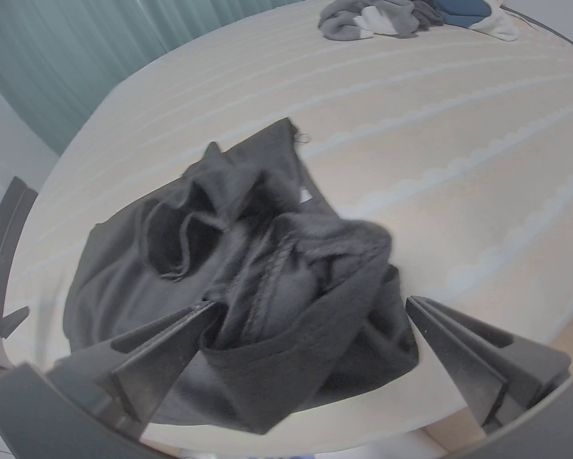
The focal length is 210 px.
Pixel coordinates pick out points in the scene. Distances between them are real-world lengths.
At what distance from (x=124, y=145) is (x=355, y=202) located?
430 mm

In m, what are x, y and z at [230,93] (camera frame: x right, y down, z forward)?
(-0.095, -0.212, 0.284)

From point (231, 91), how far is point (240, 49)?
0.256m

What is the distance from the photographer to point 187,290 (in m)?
0.135

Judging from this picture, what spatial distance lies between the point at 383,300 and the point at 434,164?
4.68 inches

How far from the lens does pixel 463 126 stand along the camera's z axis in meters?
0.143

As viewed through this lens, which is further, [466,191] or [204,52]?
[204,52]

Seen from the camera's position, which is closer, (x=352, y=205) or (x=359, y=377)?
(x=359, y=377)

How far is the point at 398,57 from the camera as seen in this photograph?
220 mm

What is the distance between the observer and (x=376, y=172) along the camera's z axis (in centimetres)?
15.3

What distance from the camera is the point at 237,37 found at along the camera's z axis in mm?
498

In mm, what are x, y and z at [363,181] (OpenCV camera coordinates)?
(61, -37, 153)

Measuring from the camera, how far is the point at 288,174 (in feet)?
0.545

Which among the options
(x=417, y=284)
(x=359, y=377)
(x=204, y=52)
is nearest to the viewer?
(x=359, y=377)

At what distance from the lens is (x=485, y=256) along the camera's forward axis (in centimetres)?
10.1

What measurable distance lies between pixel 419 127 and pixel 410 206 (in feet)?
0.297

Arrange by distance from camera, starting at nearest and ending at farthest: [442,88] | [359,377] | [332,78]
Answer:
[359,377] < [442,88] < [332,78]

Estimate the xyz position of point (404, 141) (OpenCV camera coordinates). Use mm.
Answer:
(106, -77, 157)

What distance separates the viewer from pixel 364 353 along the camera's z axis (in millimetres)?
94

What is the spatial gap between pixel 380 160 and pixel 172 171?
9.15 inches

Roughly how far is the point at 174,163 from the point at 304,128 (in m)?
0.167

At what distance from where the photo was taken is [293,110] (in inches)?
8.54

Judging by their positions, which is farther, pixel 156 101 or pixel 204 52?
pixel 204 52
